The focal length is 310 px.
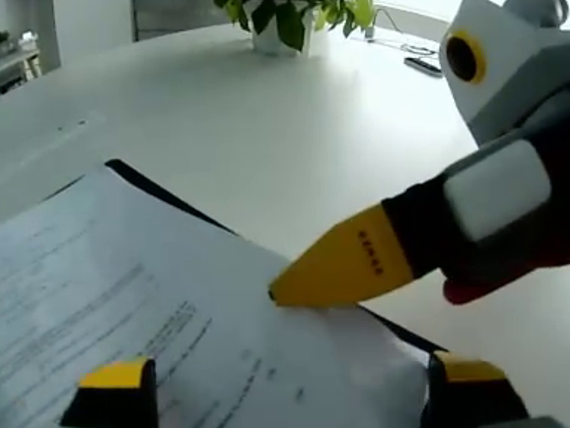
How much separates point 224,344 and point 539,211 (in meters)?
0.135

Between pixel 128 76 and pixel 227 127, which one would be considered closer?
pixel 227 127

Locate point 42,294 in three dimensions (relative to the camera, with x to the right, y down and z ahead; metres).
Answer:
(-0.147, 0.048, 0.142)

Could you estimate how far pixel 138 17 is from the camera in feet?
8.540

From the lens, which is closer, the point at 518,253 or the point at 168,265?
the point at 518,253

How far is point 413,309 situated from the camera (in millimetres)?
163

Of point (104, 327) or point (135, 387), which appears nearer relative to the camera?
point (135, 387)

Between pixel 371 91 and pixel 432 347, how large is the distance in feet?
1.363

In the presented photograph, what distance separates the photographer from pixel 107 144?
11.65 inches

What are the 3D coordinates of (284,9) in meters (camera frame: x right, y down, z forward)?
(-0.003, -0.383, 0.499)

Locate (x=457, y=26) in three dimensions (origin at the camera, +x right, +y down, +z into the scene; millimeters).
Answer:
(81, -90, 112)

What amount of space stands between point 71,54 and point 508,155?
2.841 meters

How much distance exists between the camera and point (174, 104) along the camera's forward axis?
380 mm

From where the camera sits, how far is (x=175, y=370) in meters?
0.122

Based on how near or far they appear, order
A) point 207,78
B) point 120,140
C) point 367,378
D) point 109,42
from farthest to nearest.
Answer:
point 109,42, point 207,78, point 120,140, point 367,378

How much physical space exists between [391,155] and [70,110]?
462 mm

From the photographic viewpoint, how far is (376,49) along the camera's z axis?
0.803 meters

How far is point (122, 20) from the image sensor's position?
6.891ft

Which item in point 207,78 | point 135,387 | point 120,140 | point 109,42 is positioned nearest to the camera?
point 135,387

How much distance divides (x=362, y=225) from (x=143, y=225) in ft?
0.522

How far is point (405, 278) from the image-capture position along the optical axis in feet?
0.289

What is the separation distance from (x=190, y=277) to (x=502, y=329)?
0.190m

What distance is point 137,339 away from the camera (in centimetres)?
13.2
